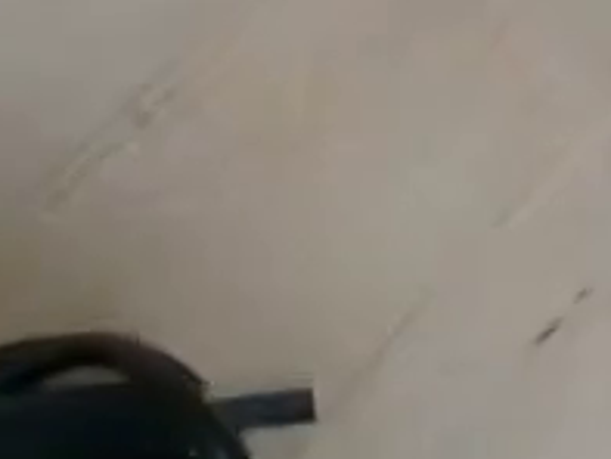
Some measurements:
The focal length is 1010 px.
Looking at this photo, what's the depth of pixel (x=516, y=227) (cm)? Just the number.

15.8

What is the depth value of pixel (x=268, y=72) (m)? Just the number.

0.142

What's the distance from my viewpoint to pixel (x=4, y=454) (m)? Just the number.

0.103

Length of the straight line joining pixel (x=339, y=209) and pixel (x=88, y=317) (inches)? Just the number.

1.5

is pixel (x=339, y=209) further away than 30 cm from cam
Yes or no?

No

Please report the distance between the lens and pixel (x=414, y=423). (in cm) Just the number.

15.1

